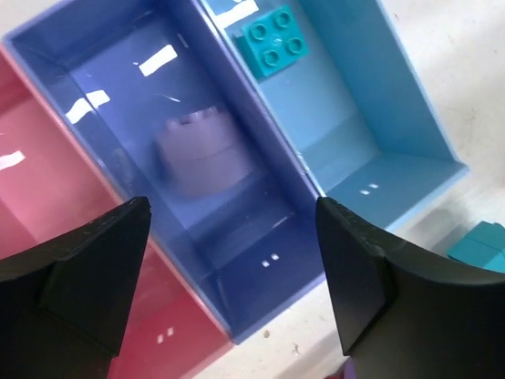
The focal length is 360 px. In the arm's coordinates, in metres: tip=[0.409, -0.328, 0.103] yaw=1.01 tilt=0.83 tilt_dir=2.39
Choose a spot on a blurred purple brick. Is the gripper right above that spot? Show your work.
Blurred purple brick: pixel (198, 153)
Going straight down, the gripper lands at: (214, 186)
Error right in the image ≈ -0.008 m
Error up in the image ≈ 0.019 m
Image right, in the arm's axes = (cos(yaw), sin(yaw)) = (cos(1.01), sin(1.01)) = (0.532, 0.847)
Image up, in the arm's axes = (-sin(yaw), cos(yaw)) = (-0.847, 0.532)
Move = error right × image right + error up × image up = -0.008 × (0.532, 0.847) + 0.019 × (-0.847, 0.532) = (-0.020, 0.003) m
Goal = tip + move = (0.409, -0.328) + (-0.020, 0.003) = (0.389, -0.325) m
Distance to move = √((-0.020)² + 0.003²) = 0.02022 m
Lined up (within 0.02 m)? 0.02022 ≥ 0.02, so no
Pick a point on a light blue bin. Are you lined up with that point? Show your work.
Light blue bin: pixel (387, 106)
Going straight down, the gripper lands at: (214, 186)
Error right in the image ≈ 0.102 m
Error up in the image ≈ 0.045 m
Image right, in the arm's axes = (cos(yaw), sin(yaw)) = (cos(1.01), sin(1.01)) = (0.532, 0.847)
Image up, in the arm's axes = (-sin(yaw), cos(yaw)) = (-0.847, 0.532)
Move = error right × image right + error up × image up = 0.102 × (0.532, 0.847) + 0.045 × (-0.847, 0.532) = (0.016, 0.110) m
Goal = tip + move = (0.409, -0.328) + (0.016, 0.110) = (0.425, -0.218) m
Distance to move = √(0.016² + 0.110²) = 0.111 m
Lined up (within 0.02 m)? 0.111 ≥ 0.02, so no
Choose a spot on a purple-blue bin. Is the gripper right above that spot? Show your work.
Purple-blue bin: pixel (132, 78)
Going straight down, the gripper lands at: (214, 186)
Error right in the image ≈ -0.044 m
Error up in the image ≈ 0.063 m
Image right, in the arm's axes = (cos(yaw), sin(yaw)) = (cos(1.01), sin(1.01)) = (0.532, 0.847)
Image up, in the arm's axes = (-sin(yaw), cos(yaw)) = (-0.847, 0.532)
Move = error right × image right + error up × image up = -0.044 × (0.532, 0.847) + 0.063 × (-0.847, 0.532) = (-0.077, -0.004) m
Goal = tip + move = (0.409, -0.328) + (-0.077, -0.004) = (0.332, -0.332) m
Distance to move = √((-0.077)² + (-0.004)²) = 0.077 m
Lined up (within 0.02 m)? 0.077 ≥ 0.02, so no
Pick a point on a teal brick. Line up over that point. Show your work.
Teal brick: pixel (274, 39)
Going straight down, the gripper lands at: (214, 186)
Error right in the image ≈ 0.036 m
Error up in the image ≈ 0.083 m
Image right, in the arm's axes = (cos(yaw), sin(yaw)) = (cos(1.01), sin(1.01)) = (0.532, 0.847)
Image up, in the arm's axes = (-sin(yaw), cos(yaw)) = (-0.847, 0.532)
Move = error right × image right + error up × image up = 0.036 × (0.532, 0.847) + 0.083 × (-0.847, 0.532) = (-0.051, 0.075) m
Goal = tip + move = (0.409, -0.328) + (-0.051, 0.075) = (0.358, -0.253) m
Distance to move = √((-0.051)² + 0.075²) = 0.091 m
Lined up before the move (within 0.02 m)? 0.091 ≥ 0.02, so no
